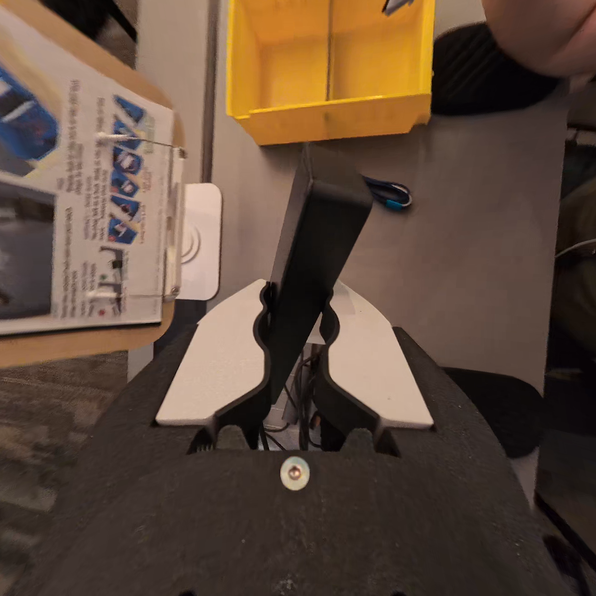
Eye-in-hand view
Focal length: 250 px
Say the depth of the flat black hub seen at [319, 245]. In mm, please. Around 88 mm.
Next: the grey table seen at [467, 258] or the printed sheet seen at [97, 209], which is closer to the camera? Should be the printed sheet.
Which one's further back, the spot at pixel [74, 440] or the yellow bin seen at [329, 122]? The spot at pixel [74, 440] is deeper.
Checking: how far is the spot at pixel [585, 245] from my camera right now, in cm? Roughly 41 cm from the viewpoint.
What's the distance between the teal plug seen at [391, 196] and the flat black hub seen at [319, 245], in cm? About 39 cm apart.
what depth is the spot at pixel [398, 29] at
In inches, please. I'd estimate 16 in.
